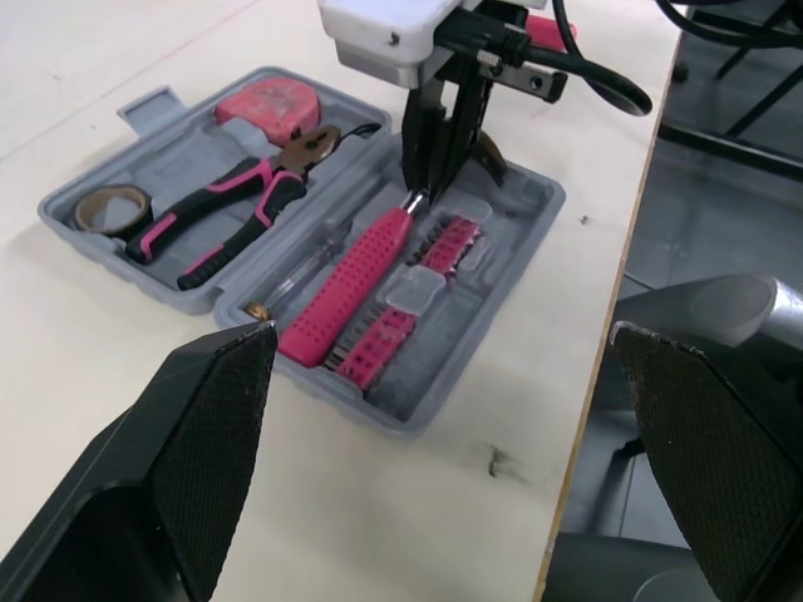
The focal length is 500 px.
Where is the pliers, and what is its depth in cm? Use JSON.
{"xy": [261, 218], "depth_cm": 28.0}
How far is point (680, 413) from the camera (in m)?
0.080
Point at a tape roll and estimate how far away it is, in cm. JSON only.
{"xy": [112, 205], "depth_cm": 28.5}
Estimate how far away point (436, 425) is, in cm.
22.9
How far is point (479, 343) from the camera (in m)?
0.247
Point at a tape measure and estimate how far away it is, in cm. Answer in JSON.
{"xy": [271, 98], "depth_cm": 34.1}
